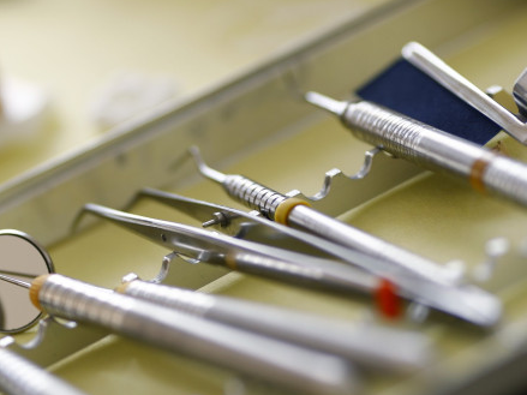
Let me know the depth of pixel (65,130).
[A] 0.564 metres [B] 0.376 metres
A
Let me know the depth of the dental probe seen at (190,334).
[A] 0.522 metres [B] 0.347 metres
B
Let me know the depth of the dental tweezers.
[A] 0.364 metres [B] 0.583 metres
A
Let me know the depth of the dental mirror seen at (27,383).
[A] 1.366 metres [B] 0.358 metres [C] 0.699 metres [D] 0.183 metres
B
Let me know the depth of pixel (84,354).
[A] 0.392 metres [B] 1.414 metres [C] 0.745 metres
A
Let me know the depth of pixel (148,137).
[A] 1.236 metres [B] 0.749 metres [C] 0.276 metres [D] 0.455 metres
D
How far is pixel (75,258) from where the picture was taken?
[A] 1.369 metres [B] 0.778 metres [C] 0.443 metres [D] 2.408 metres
C
